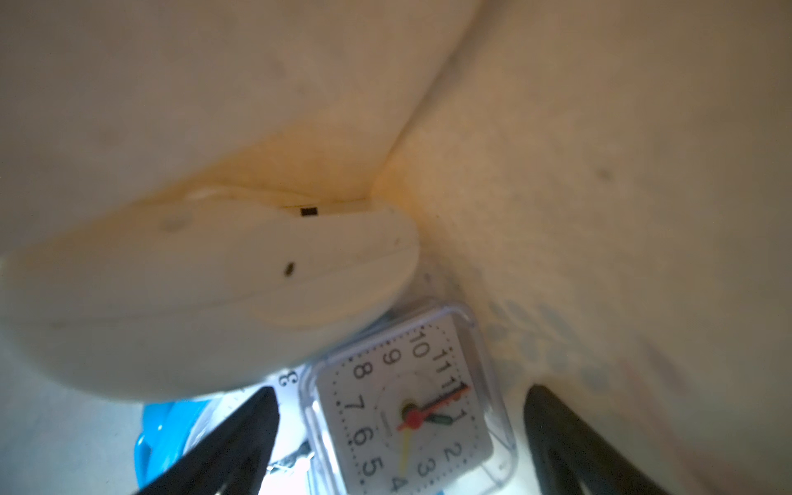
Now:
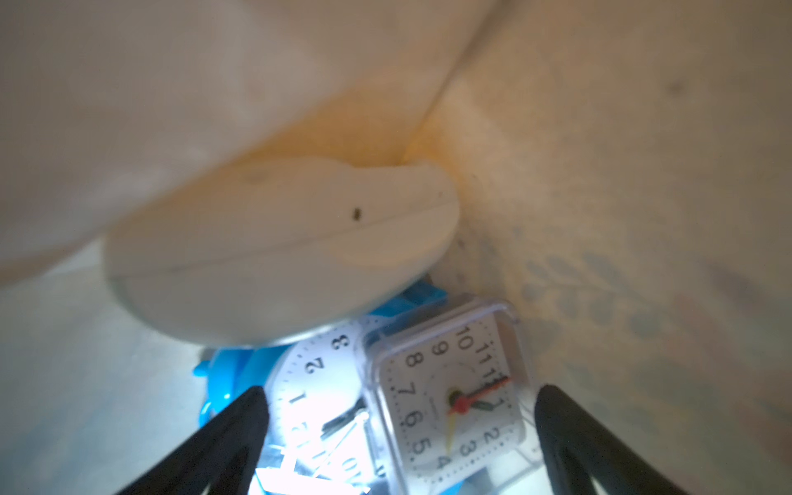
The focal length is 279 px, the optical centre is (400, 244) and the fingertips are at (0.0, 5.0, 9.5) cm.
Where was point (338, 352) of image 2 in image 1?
[284, 389]
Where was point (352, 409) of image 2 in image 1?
[292, 456]
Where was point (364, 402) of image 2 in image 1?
[309, 444]
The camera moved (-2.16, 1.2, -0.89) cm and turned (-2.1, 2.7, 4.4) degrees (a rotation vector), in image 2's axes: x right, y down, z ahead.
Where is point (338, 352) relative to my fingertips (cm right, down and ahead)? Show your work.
Match in image 1: (284, 389)
Lens distortion: small
Corrected for the turn = (284, 389) rotated by (2.1, -2.7, -4.4) degrees = (282, 388)
Parallax in x = 282 - 338 = -56 px
Pixels from centre = 282 - 400 = -118 px
Depth = (focal length × move right - pixels from centre × move ahead) / parallax = (279 × (-2.16) - (-118) × (-0.89)) / (-56) = (-602.64 - 105.02) / (-56) = -707.66 / (-56) = 12.6 cm
Right of the camera ≈ -2.8 cm
Down from the camera ≈ 4.6 cm
Offset = (right, down, depth) - fingertips = (-2.8, 4.6, 12.6) - (0.0, 5.0, 9.5) = (-2.8, -0.4, 3.1) cm
Is that point where the fingertips would close? no
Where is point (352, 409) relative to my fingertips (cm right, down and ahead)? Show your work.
Match in image 1: (292, 456)
Lens distortion: small
Corrected for the turn = (292, 456) rotated by (2.1, -2.7, -4.4) degrees = (296, 452)
Parallax in x = 296 - 352 = -56 px
Pixels from centre = 296 - 400 = -104 px
Depth = (focal length × move right - pixels from centre × move ahead) / parallax = (279 × (-2.16) - (-104) × (-0.89)) / (-56) = (-602.64 - 92.56) / (-56) = -695.2 / (-56) = 12.4 cm
Right of the camera ≈ -2.1 cm
Down from the camera ≈ 6.9 cm
Offset = (right, down, depth) - fingertips = (-2.1, 6.9, 12.4) - (0.0, 5.0, 9.5) = (-2.1, 1.9, 2.9) cm
Is that point where the fingertips would close? no
